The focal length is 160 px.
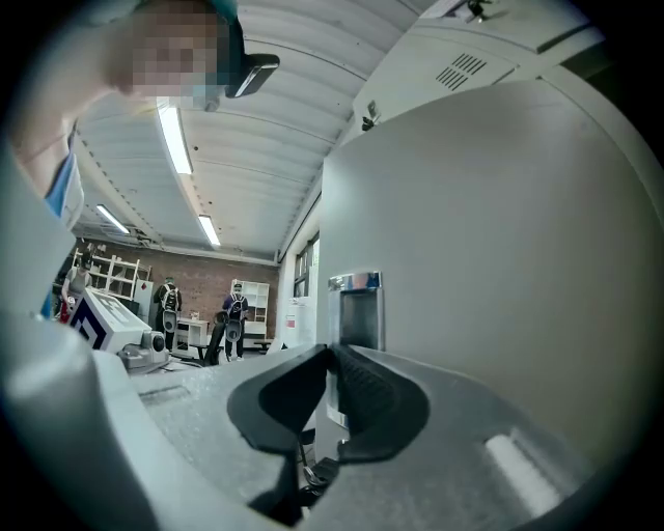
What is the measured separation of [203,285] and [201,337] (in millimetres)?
1401

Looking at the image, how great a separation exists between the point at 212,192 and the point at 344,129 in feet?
7.422

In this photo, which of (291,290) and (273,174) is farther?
(291,290)

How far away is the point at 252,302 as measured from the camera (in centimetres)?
395.9

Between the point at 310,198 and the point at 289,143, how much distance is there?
0.800 metres

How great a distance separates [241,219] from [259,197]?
2.945 feet

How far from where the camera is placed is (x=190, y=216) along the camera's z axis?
2559 mm

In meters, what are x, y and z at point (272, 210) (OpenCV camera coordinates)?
(-1.119, -1.019, 2.727)

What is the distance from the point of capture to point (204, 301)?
3.528 meters

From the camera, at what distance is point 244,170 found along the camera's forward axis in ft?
5.913

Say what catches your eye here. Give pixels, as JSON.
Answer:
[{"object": "shiny little handle plate", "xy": [354, 312]}, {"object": "big grey metal locker door", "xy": [498, 259]}]

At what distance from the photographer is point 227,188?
2.063 m

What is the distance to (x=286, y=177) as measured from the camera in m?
2.027

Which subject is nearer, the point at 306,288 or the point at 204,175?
the point at 204,175

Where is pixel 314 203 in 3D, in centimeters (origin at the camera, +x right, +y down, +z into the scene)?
(-26.4, -90.9, 224.0)

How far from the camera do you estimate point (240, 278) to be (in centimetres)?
407.7

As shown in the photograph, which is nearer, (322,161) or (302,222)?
(322,161)

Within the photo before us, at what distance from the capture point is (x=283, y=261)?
13.503 ft
